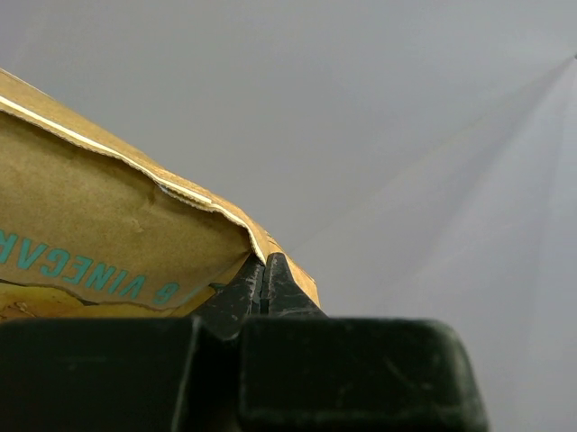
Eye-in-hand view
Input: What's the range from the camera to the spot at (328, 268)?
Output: about 102.5 cm
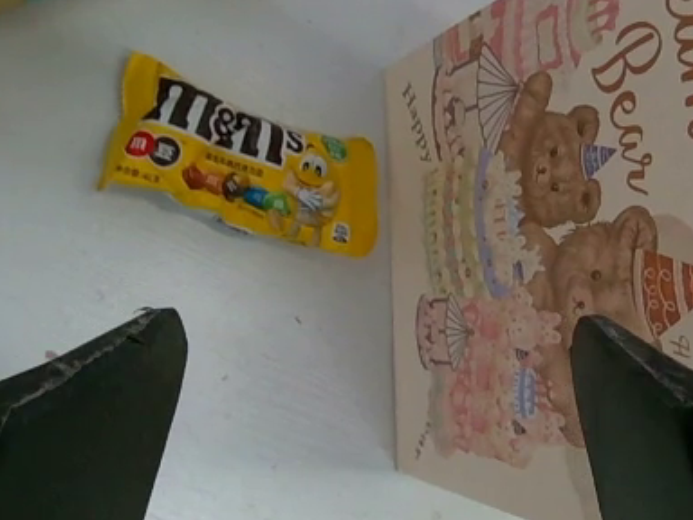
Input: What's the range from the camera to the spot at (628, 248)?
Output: about 23.0 cm
